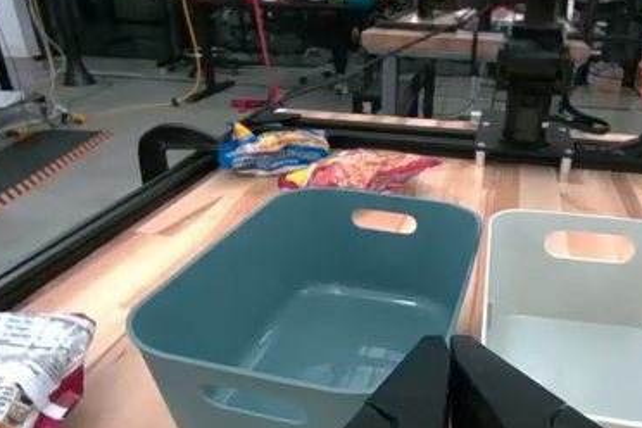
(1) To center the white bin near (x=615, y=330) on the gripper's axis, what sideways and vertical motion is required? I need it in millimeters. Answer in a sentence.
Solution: Shift 146 millimetres right and 125 millimetres down.
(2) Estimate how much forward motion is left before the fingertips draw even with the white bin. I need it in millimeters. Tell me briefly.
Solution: 263 millimetres in the pointing direction.
